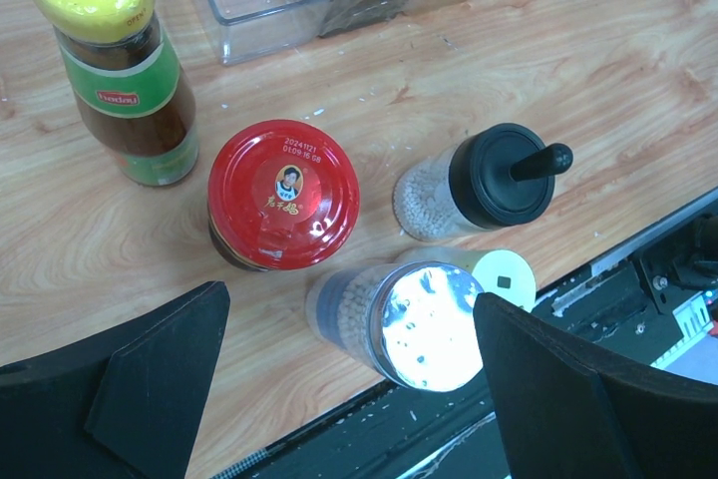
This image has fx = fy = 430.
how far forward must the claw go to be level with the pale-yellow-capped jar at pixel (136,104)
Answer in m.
about 0.066 meters
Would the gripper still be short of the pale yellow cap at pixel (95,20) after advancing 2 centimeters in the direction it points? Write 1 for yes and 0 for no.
1
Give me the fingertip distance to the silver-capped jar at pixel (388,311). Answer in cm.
about 3.7 centimeters
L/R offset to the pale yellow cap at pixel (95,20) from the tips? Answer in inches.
left 2.8 inches
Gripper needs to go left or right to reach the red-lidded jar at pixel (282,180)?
left
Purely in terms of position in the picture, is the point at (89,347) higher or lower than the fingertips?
lower
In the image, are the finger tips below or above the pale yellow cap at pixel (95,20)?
below
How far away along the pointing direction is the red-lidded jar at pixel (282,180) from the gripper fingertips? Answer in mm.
about 56 millimeters
